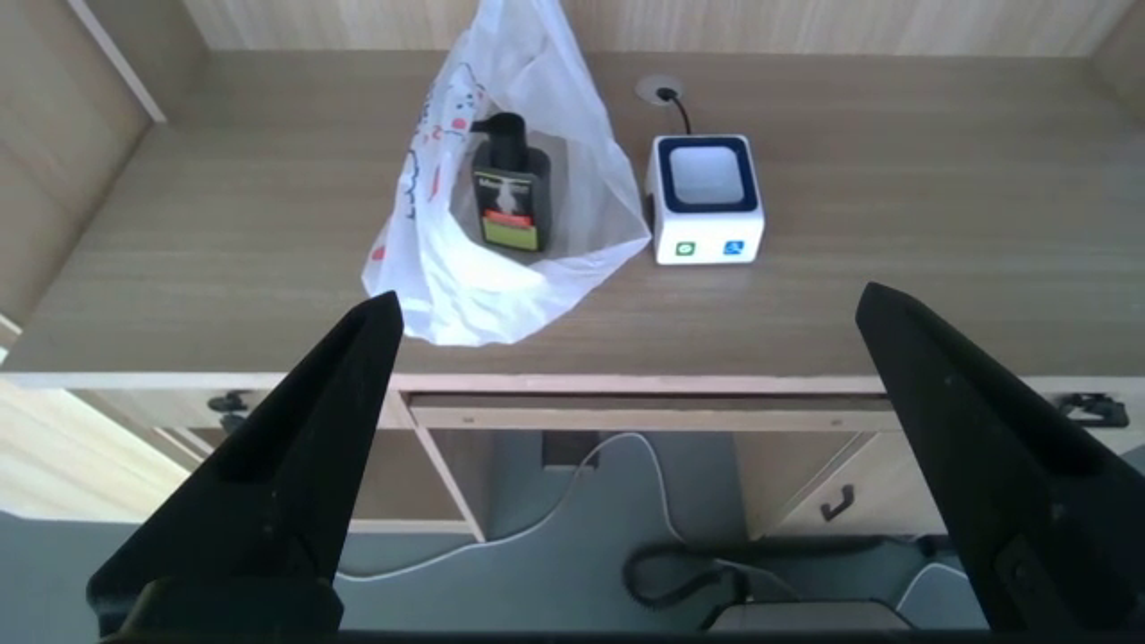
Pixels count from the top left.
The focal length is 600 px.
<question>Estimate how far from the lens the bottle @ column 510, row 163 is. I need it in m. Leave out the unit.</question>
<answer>0.487</answer>
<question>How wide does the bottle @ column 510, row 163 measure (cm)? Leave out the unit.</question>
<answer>6.2</answer>
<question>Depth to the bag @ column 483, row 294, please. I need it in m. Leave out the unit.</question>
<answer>0.444</answer>
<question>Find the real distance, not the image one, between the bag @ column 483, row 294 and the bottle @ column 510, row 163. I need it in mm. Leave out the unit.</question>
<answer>118</answer>
